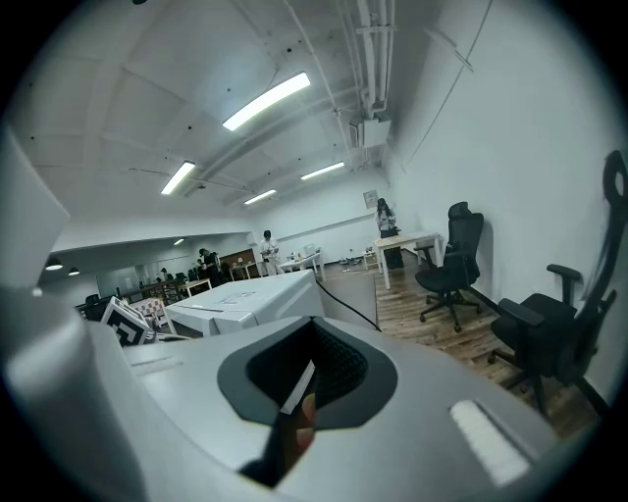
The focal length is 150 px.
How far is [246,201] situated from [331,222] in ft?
9.769

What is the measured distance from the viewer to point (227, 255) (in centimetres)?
591.2

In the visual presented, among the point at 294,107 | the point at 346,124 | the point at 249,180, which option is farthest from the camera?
the point at 249,180

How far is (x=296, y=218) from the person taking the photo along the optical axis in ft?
18.080

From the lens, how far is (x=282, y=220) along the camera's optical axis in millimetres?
5671

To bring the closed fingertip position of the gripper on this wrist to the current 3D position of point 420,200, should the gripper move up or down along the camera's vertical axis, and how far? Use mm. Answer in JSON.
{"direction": "up", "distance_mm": 913}

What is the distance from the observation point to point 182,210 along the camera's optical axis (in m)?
3.434

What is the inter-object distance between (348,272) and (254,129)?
13.038ft

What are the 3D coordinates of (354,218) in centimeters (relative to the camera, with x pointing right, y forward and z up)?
(138.9, 497.8, 93.6)

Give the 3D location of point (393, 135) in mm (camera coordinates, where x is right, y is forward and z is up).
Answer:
(1716, 2548, 2366)

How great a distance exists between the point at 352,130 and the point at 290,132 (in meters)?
1.308

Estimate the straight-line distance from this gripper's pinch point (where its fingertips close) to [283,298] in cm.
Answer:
20.7

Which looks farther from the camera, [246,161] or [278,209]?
[278,209]

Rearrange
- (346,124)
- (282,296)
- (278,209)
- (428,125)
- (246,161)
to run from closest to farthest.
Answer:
1. (282,296)
2. (428,125)
3. (346,124)
4. (246,161)
5. (278,209)

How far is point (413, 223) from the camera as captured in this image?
312.1 cm

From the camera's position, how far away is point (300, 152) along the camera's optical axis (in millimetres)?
3542

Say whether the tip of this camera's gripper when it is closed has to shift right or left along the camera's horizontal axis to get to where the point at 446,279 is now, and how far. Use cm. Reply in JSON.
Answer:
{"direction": "right", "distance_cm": 123.6}

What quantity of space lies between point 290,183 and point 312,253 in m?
2.998

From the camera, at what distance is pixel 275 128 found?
2.443m

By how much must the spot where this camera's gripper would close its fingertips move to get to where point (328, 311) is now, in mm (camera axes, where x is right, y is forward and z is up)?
(73, 573, -267)

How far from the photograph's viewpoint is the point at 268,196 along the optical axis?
17.623 feet

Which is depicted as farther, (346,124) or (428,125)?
(346,124)

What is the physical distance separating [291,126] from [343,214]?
3269 mm

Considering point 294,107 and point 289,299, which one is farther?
point 294,107

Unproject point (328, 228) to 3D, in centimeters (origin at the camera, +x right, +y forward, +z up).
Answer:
(49.6, 530.7, 58.9)

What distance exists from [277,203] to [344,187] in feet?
8.677

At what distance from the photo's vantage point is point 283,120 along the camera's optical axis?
2356 millimetres
